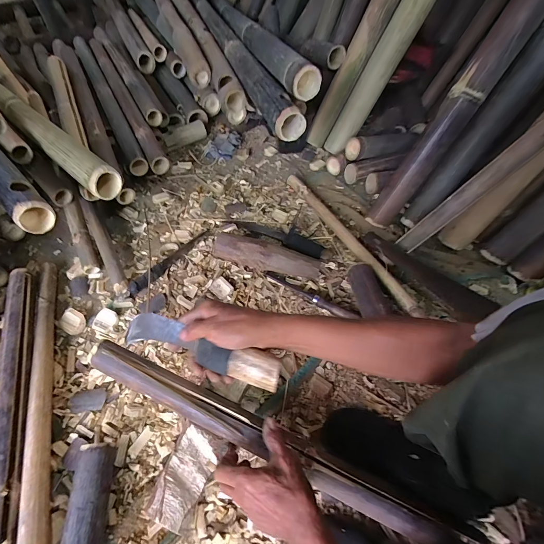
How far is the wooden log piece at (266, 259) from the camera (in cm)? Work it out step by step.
Edges: (212, 242), (321, 270)
Physical size parallel to the image plane ~ 26.3 cm
Size in pixels = sqrt((321 - 212)**2 + (270 - 242)**2) = 113 px
Focal length ~ 300 px
Depth = focal length * physical size / size in pixels = 300 * 26.3 / 113 = 69.8 cm
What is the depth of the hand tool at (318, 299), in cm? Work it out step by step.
Edges: (264, 274), (356, 319)
Physical size parallel to the image plane ~ 23.6 cm
Size in pixels = sqrt((356 - 264)**2 + (319 - 274)**2) = 102 px
Depth = focal length * physical size / size in pixels = 300 * 23.6 / 102 = 69.4 cm
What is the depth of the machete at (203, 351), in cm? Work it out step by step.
Edges: (130, 324), (280, 375)
Physical size parallel to the image plane ~ 21.6 cm
Size in pixels = sqrt((280 - 130)**2 + (375 - 324)**2) = 158 px
Depth = focal length * physical size / size in pixels = 300 * 21.6 / 158 = 41.0 cm
